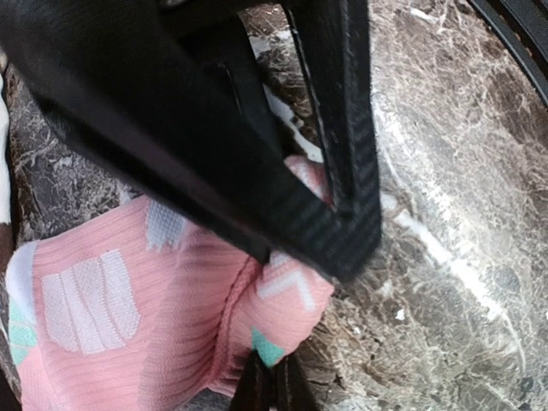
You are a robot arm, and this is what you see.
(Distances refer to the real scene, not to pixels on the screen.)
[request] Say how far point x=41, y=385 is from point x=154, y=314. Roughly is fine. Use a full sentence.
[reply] Point x=154, y=314 lies at a distance from point x=41, y=385 of about 93 mm.
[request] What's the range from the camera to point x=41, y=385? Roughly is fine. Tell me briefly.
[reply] Point x=41, y=385 is at a depth of 103 mm.
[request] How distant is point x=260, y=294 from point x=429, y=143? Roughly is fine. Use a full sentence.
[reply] A string stretched from point x=429, y=143 to point x=260, y=294 would measure 74 mm.
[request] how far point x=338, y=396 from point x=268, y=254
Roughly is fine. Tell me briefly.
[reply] The estimated distance from point x=268, y=254 to point x=338, y=396 is 65 mm.
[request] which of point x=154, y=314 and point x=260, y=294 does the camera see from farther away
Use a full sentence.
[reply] Of point x=154, y=314 and point x=260, y=294, the one with the larger depth is point x=154, y=314.
